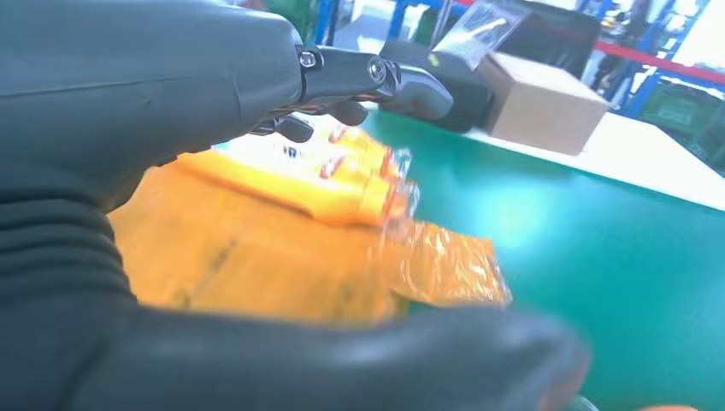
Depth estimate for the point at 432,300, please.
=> about 36.5 centimeters
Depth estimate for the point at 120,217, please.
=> about 34.4 centimeters
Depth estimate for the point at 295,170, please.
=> about 40.8 centimeters
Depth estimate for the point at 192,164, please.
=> about 42.8 centimeters
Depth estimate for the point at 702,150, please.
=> about 217.9 centimeters
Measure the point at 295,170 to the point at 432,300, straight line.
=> about 20.1 centimeters
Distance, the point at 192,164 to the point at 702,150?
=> about 285.4 centimeters
